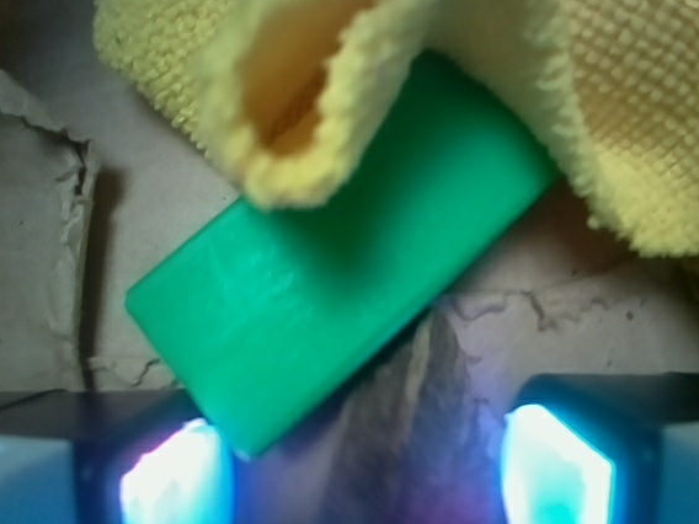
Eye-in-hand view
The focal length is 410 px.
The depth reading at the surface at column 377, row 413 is 2 in.
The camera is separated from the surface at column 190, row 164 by 3 in.
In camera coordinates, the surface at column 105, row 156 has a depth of 3 in.
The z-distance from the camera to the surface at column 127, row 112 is 3 in.
